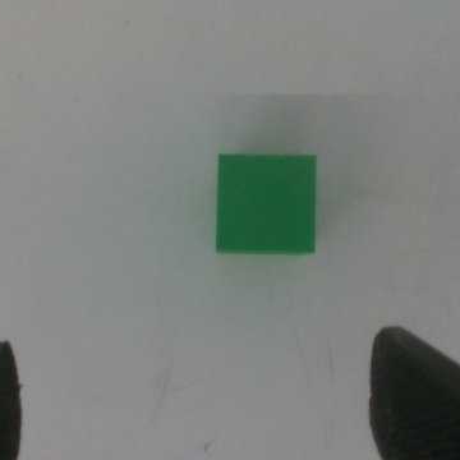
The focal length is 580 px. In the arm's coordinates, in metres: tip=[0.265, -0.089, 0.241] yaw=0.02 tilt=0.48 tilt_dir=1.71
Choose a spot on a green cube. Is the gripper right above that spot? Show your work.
Green cube: at (267, 202)
Going straight down, the gripper lands at: (222, 316)
Gap right in the image ~ 0.026 m
Gap up in the image ~ 0.057 m
Image right, in the arm's axes = (cos(yaw), sin(yaw)) = (cos(0.02), sin(0.02)) = (1.000, 0.020)
Image up, in the arm's axes = (-sin(yaw), cos(yaw)) = (-0.020, 1.000)
Move = gap right * image right + gap up * image up = 0.026 * (1.000, 0.020) + 0.057 * (-0.020, 1.000) = (0.025, 0.058) m
Goal = tip + move = (0.265, -0.089) + (0.025, 0.058) = (0.290, -0.031) m
Length of the move = sqrt(0.025**2 + 0.058**2) = 0.063 m
Lined up (within 0.02 m)? 0.063 >= 0.02, so no
